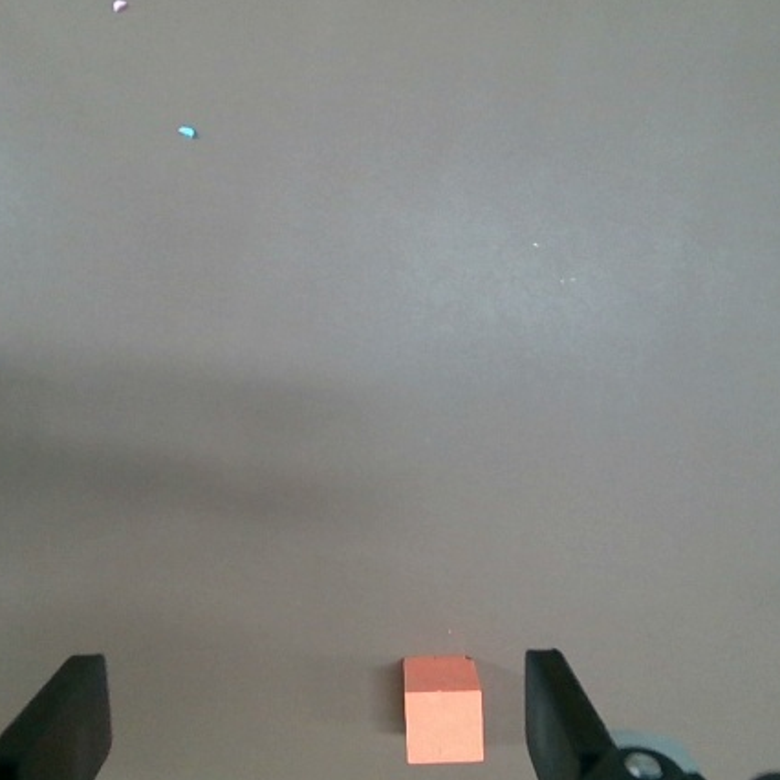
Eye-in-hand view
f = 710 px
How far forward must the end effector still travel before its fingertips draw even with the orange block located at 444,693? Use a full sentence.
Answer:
The axial distance from the jaws to the orange block located at 444,693 is 36.5 centimetres.
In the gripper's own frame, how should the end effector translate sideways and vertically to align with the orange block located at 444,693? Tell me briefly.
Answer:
It's 7.6 centimetres to the right and 21.1 centimetres down.
